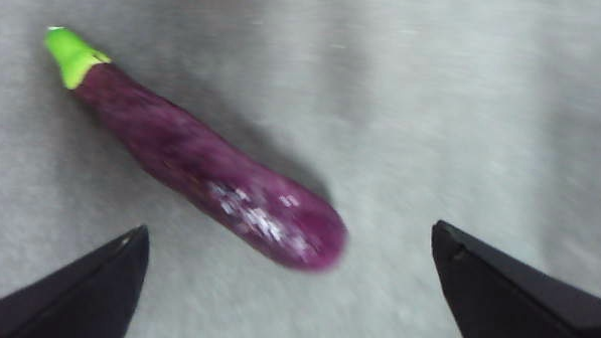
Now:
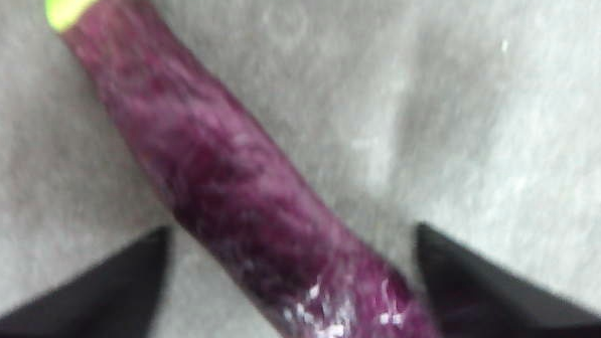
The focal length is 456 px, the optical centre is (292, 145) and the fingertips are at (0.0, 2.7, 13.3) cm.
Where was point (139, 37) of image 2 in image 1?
[115, 82]
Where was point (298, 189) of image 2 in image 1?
[220, 142]
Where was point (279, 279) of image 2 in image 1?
[218, 190]
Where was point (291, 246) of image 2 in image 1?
[220, 171]
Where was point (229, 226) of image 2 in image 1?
[183, 168]
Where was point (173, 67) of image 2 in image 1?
[136, 93]
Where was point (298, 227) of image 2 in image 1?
[222, 160]
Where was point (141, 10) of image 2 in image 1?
[114, 69]
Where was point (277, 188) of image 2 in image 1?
[207, 143]
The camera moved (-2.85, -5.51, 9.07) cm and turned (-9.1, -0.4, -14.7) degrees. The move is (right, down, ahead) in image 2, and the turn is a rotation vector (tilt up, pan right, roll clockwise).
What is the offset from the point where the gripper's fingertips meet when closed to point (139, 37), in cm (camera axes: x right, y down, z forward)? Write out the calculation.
Match in image 1: (115, 82)
Lens distortion: small
Corrected for the turn = (115, 82) rotated by (9.1, 0.4, 14.7) degrees = (143, -38)
Parallax in y = -38 - 37 = -75 px
Pixels from centre = -38 - 145 = -183 px
Depth = (focal length · move down - pixels from centre · move ahead) / parallax = (456 · (-5.51) - (-183) · 9.07) / (-75) = (-2512.56 - (-1659.81)) / (-75) = -852.75 / (-75) = 11.4 cm
Right of the camera = (x - centre x) · depth / focal length = (139 - 292) · 11.4 / 456 = -3.8 cm
Down from the camera = (y - centre y) · depth / focal length = (37 - 145) · 11.4 / 456 = -2.7 cm
Offset = (right, down, depth) - fingertips = (-3.8, -2.7, 11.4) - (0.0, 2.7, 13.3) = (-3.8, -5.4, -1.9) cm
Between the fingers? no
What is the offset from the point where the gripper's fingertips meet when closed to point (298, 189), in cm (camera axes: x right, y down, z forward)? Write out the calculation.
Match in image 1: (220, 142)
Lens distortion: small
Corrected for the turn = (220, 142) rotated by (9.1, 0.4, 14.7) degrees = (235, 52)
Parallax in y = 52 - 189 = -137 px
Pixels from centre = 52 - 145 = -93 px
Depth = (focal length · move down - pixels from centre · move ahead) / parallax = (456 · (-5.51) - (-93) · 9.07) / (-137) = (-2512.56 - (-843.51)) / (-137) = -1669.05 / (-137) = 12.2 cm
Right of the camera = (x - centre x) · depth / focal length = (298 - 292) · 12.2 / 456 = 0.2 cm
Down from the camera = (y - centre y) · depth / focal length = (189 - 145) · 12.2 / 456 = 1.2 cm
Offset = (right, down, depth) - fingertips = (0.2, 1.2, 12.2) - (0.0, 2.7, 13.3) = (0.2, -1.5, -1.1) cm
Between the fingers? maybe
